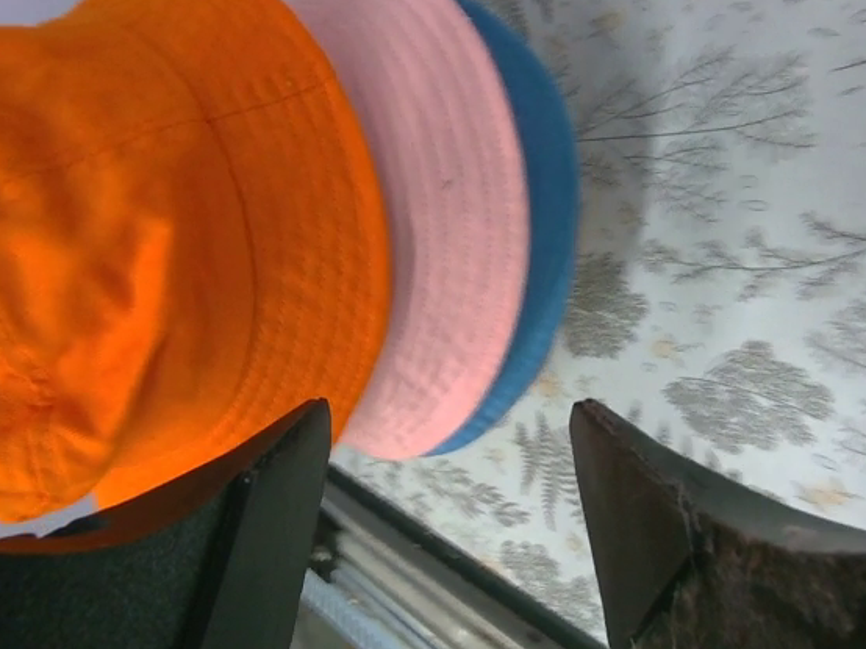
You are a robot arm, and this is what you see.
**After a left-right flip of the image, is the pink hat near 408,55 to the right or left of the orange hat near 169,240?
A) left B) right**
A

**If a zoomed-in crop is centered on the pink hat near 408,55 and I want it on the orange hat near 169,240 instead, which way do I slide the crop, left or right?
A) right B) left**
B

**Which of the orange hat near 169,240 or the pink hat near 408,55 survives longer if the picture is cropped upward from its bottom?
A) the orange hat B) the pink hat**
B

